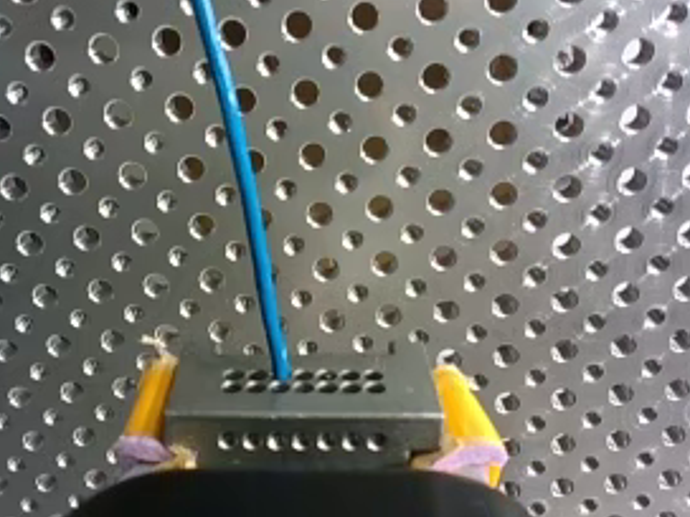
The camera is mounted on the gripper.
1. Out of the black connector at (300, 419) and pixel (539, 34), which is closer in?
black connector at (300, 419)
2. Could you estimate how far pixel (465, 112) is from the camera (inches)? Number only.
9.5
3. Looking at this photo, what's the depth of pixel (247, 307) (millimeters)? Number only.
268
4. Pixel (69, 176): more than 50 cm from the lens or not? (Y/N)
N
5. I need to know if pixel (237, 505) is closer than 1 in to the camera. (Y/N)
N
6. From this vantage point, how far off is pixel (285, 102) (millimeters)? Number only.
238
